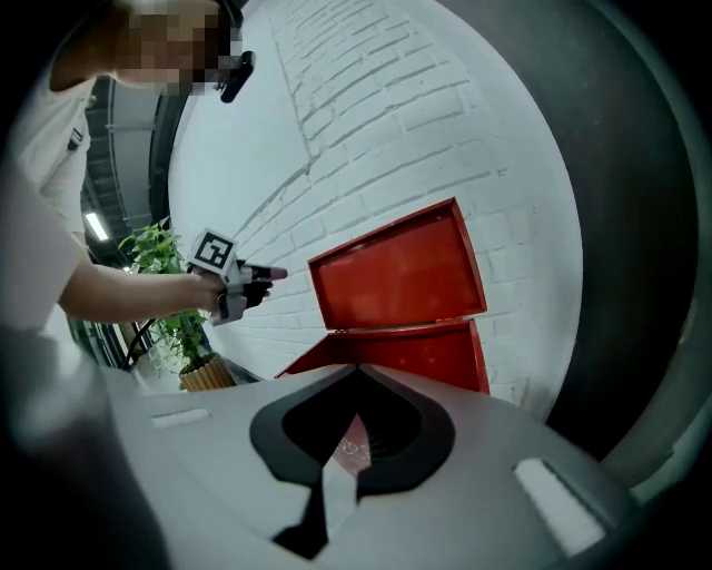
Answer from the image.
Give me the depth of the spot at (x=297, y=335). Approx. 60.3 centimetres.
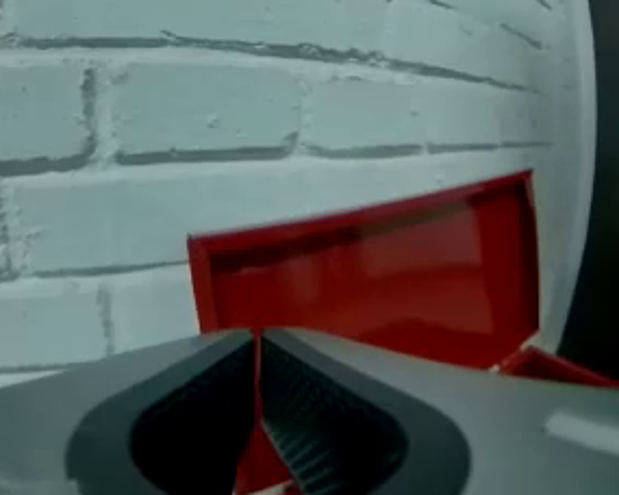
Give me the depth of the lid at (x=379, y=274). Approx. 24.3 centimetres.
